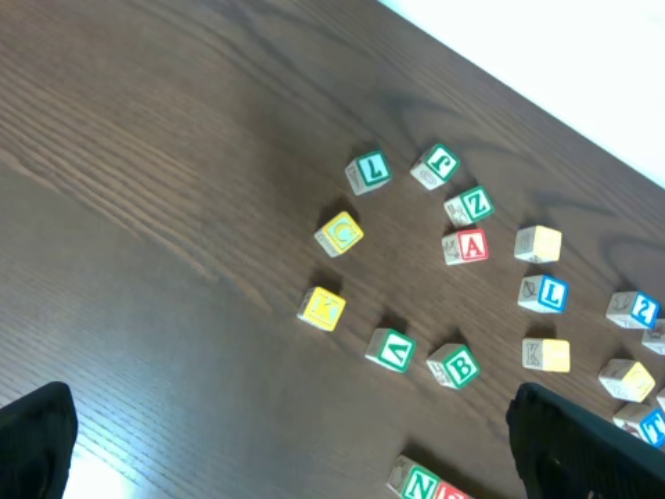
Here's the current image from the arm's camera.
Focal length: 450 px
L/R of the yellowish cube seen at x=545, y=352 w.r.t. gripper = right
the yellowish cube seen at x=545, y=352 approach-axis distance ahead of gripper = 275 mm
